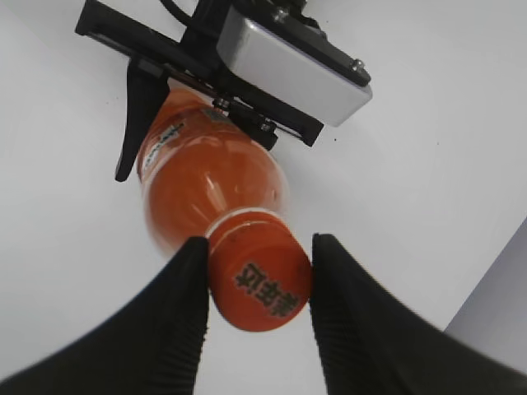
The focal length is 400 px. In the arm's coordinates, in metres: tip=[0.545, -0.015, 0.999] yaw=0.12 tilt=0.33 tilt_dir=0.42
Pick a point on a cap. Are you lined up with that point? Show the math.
Cap: pixel (262, 279)
Where the gripper would land: (261, 267)
Offset right in the picture ≈ -0.004 m
Offset up in the picture ≈ 0.003 m
Picture right, in the arm's axes = (cos(yaw), sin(yaw)) = (cos(0.12), sin(0.12)) = (0.993, 0.120)
Picture up, in the arm's axes = (-sin(yaw), cos(yaw)) = (-0.120, 0.993)
Move = offset right × picture right + offset up × picture up = -0.004 × (0.993, 0.120) + 0.003 × (-0.120, 0.993) = (-0.004, 0.002) m
Goal = tip + move = (0.545, -0.015) + (-0.004, 0.002) = (0.541, -0.013) m
Length of the move = √((-0.004)² + 0.002²) = 0.004 m
Lined up (within 0.02 m)? 0.004 < 0.02, so yes
